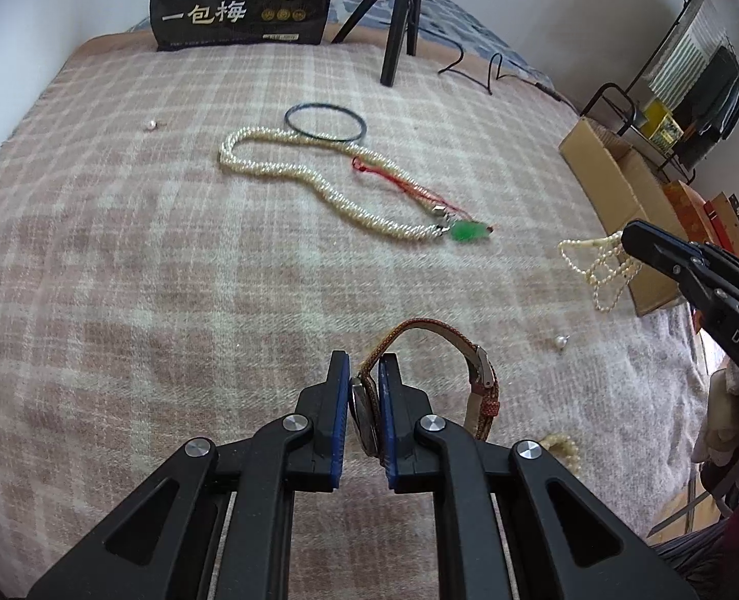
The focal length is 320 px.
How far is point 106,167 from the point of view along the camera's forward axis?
0.535ft

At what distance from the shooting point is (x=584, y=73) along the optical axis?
1294 millimetres

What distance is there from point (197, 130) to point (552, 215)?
331mm

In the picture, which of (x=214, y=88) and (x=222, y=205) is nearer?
(x=222, y=205)

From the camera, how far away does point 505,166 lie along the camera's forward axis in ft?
0.909

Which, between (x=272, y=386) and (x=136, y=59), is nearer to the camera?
(x=272, y=386)

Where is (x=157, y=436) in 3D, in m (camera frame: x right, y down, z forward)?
(-0.104, 0.070, 0.120)

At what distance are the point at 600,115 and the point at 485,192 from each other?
7.721 ft

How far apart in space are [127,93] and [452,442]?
0.386 metres

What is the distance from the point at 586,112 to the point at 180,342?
226.2 centimetres

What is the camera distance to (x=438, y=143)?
264 mm

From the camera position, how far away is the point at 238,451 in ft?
0.232

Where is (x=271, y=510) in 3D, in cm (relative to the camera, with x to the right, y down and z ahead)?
(-1.9, 4.2, 5.0)

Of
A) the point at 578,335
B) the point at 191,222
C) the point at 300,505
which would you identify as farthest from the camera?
the point at 578,335

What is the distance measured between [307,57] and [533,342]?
14.92 inches

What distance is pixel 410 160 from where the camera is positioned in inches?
9.50

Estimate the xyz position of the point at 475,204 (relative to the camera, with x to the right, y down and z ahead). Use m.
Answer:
(0.087, -0.077, 0.239)

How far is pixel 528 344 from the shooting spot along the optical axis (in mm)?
198

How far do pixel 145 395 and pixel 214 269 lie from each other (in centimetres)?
8.1

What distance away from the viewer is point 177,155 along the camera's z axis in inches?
7.30

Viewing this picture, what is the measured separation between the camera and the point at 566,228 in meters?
0.265

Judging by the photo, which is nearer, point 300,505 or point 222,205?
point 300,505

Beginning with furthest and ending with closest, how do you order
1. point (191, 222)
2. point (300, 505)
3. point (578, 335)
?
point (578, 335), point (191, 222), point (300, 505)
